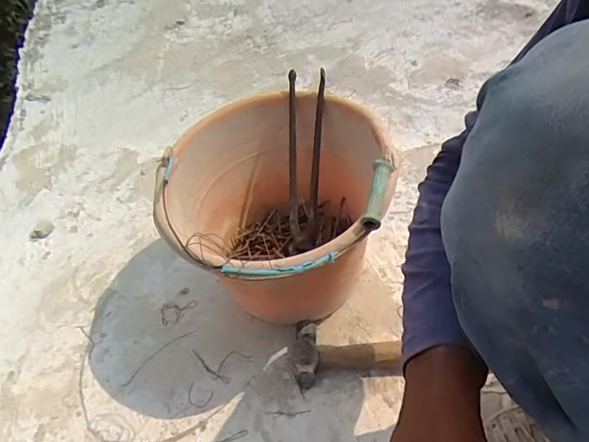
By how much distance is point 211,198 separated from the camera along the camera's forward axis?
618mm

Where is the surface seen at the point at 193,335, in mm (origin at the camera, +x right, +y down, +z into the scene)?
(-130, 148, 596)

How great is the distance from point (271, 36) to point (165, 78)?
0.316 m

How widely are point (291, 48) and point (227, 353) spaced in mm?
777

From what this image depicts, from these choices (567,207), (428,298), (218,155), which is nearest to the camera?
(567,207)

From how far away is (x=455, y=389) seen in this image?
24.6 cm

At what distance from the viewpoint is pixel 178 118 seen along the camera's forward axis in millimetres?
929

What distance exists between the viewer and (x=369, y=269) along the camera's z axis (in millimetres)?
642

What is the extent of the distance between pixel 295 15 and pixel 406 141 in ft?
1.952

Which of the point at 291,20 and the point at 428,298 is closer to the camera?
the point at 428,298

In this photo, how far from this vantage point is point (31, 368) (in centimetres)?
58.0

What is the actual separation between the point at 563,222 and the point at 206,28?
119.9cm

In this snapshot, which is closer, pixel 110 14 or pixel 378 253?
pixel 378 253

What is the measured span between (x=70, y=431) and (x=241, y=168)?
0.382 metres

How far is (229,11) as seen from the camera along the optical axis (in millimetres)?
1261

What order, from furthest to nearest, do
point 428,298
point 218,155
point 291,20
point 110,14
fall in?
point 291,20
point 110,14
point 218,155
point 428,298

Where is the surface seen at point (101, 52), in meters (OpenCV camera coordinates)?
(-0.424, -0.370, 1.017)

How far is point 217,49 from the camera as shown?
1.106 metres

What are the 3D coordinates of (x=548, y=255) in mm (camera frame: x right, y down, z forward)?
(86, 12, 157)

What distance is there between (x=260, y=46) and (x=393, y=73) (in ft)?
1.130

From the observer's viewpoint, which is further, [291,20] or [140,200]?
[291,20]

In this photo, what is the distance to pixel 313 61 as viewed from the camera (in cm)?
103.7

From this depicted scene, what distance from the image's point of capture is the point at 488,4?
117.1 cm
